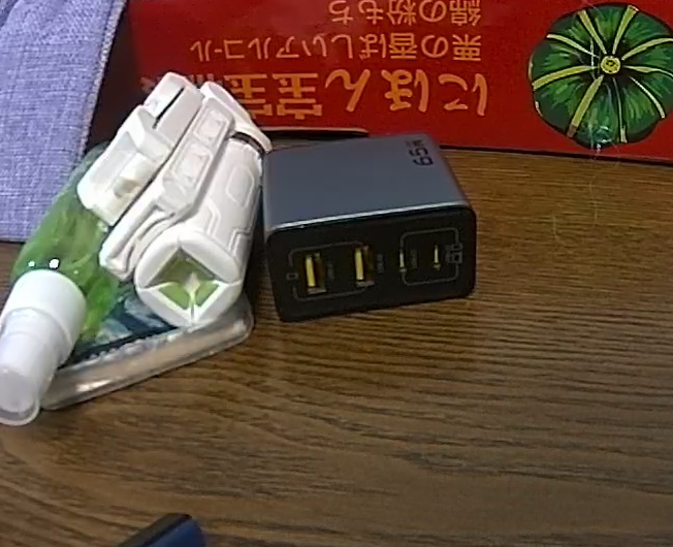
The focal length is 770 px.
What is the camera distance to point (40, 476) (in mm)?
181

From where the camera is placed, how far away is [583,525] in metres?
0.152

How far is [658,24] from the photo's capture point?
0.840 ft

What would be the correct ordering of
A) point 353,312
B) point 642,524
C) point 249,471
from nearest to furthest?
point 642,524 < point 249,471 < point 353,312

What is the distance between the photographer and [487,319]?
216mm

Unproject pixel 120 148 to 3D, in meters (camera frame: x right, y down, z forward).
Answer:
(-0.066, -0.038, 0.223)

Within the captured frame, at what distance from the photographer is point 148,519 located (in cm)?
16.7

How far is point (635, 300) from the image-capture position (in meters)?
0.217

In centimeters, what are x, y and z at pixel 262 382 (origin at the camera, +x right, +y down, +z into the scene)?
(-2.0, 2.9, 20.3)

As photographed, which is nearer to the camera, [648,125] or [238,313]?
[238,313]

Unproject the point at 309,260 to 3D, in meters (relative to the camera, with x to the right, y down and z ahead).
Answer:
(-0.008, -0.004, 0.213)

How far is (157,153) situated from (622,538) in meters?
0.162

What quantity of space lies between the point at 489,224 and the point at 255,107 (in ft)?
0.396

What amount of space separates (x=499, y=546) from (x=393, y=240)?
9.2 cm

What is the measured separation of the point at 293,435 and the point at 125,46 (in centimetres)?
20.9

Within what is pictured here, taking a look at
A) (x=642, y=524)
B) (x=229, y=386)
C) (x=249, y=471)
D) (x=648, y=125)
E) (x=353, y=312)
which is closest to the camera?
(x=642, y=524)

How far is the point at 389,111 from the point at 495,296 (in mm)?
114

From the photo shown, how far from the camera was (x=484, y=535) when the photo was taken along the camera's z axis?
15.4 centimetres

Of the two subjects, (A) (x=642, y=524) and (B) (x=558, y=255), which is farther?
(B) (x=558, y=255)

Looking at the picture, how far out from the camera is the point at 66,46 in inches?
11.19

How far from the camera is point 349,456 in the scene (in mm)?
177

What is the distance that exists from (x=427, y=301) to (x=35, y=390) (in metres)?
0.114
